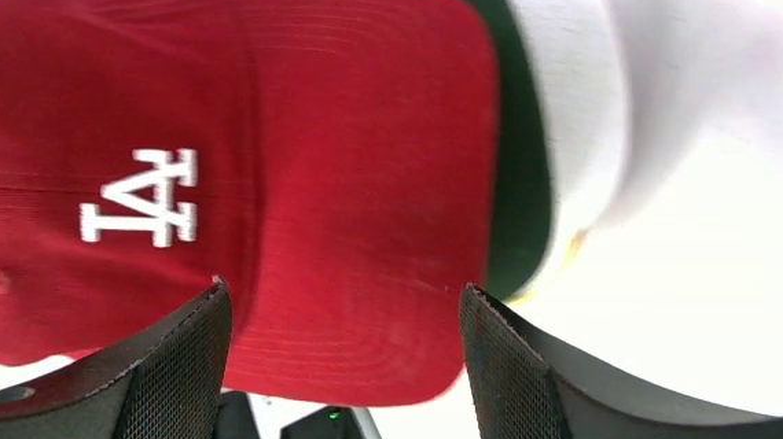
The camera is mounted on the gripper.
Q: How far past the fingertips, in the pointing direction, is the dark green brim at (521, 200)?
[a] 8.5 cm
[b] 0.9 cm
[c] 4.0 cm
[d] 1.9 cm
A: c
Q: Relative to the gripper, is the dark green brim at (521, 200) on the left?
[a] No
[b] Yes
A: a
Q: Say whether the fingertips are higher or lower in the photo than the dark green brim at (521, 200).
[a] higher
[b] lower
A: b
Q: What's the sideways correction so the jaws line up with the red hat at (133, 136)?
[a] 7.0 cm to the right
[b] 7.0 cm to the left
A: b
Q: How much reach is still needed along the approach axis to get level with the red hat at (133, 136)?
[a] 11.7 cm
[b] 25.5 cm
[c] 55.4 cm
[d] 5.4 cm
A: d
